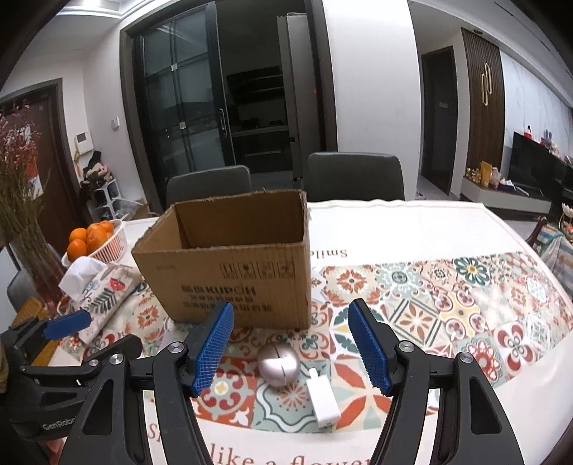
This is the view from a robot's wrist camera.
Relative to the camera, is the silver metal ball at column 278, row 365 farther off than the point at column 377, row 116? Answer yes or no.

No

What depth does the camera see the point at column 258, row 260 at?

22.3 cm

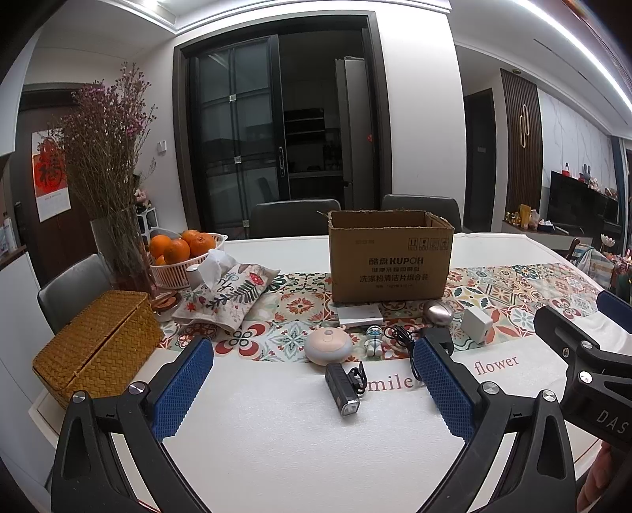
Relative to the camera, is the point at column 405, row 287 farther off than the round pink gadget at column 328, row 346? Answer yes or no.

Yes

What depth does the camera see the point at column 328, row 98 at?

236.6 cm

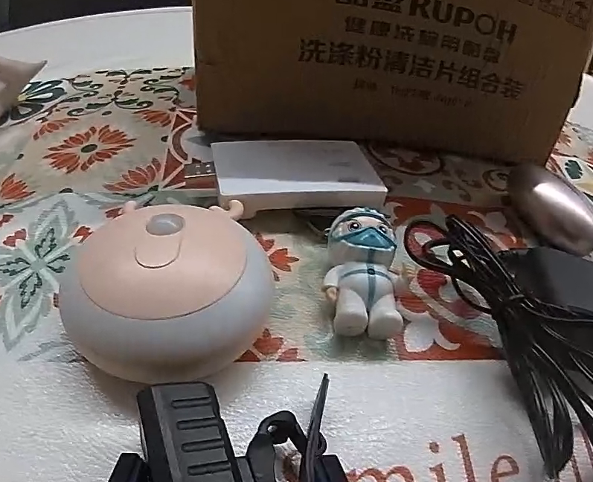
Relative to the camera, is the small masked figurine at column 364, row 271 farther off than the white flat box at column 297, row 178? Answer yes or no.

No

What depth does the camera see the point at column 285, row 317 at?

16.0 cm

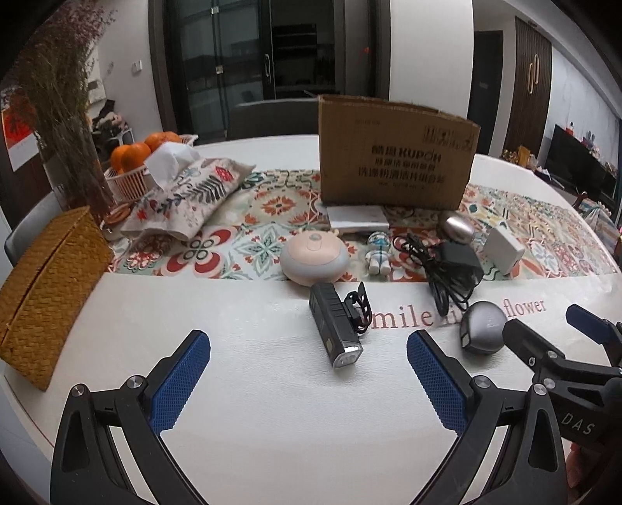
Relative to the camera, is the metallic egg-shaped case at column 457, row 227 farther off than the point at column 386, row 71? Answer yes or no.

No

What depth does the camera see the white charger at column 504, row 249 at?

22.7 cm

